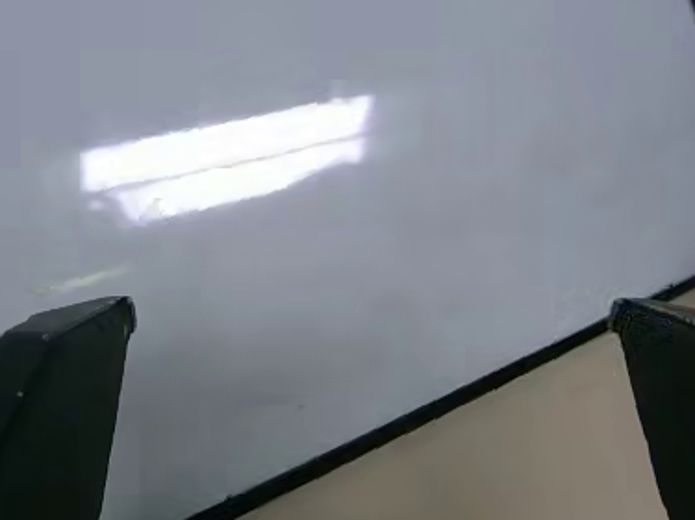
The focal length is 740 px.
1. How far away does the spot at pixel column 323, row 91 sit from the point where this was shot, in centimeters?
19.5
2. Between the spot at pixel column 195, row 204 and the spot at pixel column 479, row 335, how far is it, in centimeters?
9.0
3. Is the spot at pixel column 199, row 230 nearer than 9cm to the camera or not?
no
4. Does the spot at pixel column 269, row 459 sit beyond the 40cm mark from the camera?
no
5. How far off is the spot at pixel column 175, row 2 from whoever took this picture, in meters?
0.175
